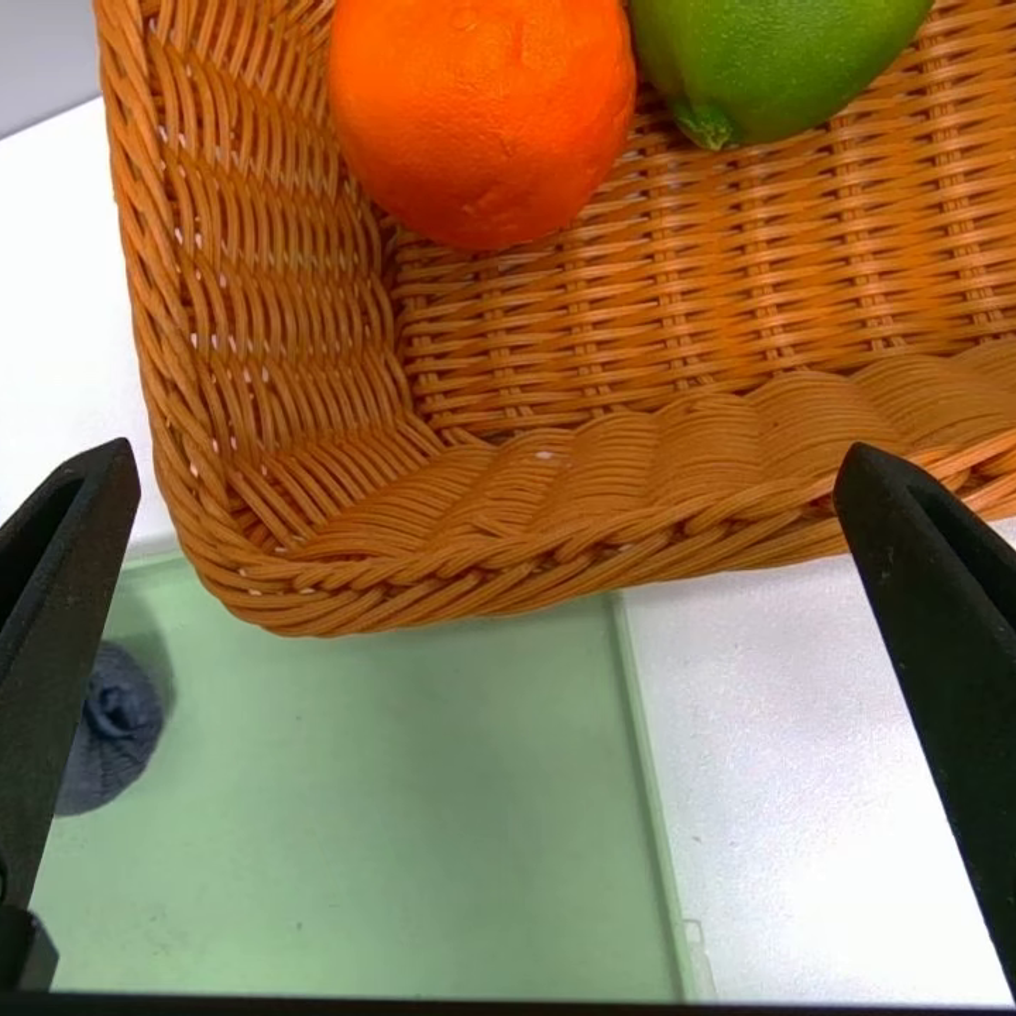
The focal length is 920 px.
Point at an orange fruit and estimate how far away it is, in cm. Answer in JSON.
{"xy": [481, 86], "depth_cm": 19.1}
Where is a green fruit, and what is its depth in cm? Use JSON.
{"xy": [757, 65], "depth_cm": 19.3}
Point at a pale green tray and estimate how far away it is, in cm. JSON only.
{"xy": [380, 837], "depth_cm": 27.6}
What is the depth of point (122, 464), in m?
0.113
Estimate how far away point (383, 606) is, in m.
0.188
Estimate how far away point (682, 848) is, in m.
0.248
